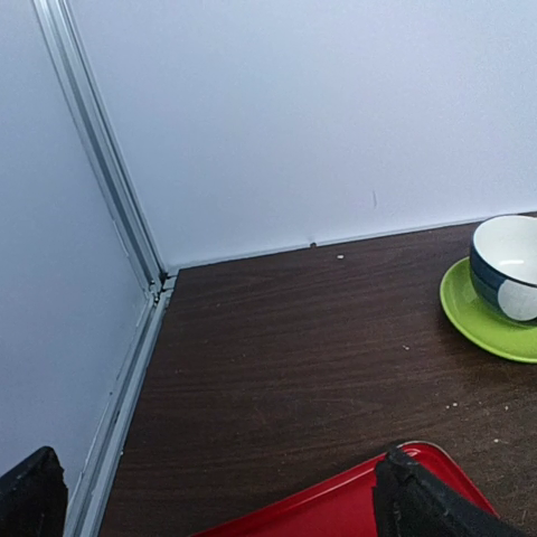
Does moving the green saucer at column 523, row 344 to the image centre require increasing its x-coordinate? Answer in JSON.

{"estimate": "no"}

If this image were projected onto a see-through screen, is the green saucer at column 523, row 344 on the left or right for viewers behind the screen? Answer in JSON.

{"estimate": "left"}

